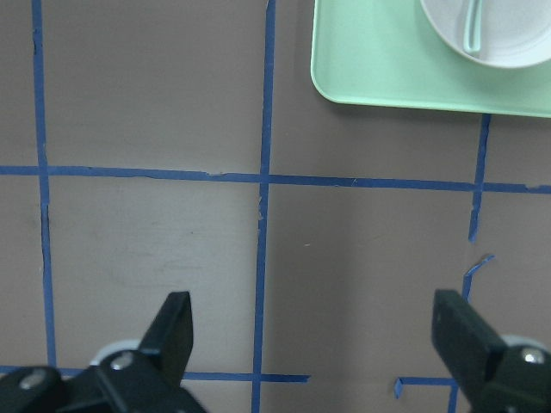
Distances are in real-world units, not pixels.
dist pixel (58,138) to pixel (275,123) ... 234 mm
depth at pixel (285,151) ... 441 mm
pixel (215,218) z distance from camera ... 449 mm
measured distance pixel (215,218) to pixel (398,342) ... 261 mm
depth of pixel (58,138) ... 432 mm
dist pixel (285,151) to pixel (283,131) ... 22 mm
